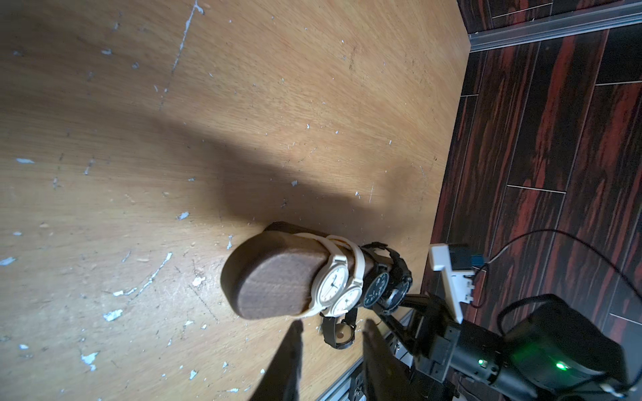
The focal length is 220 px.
Along the approach direction, how far must the gripper still advance to reach the watch near (331, 279)? Report lengths in inches. Round it.
=> 2 inches
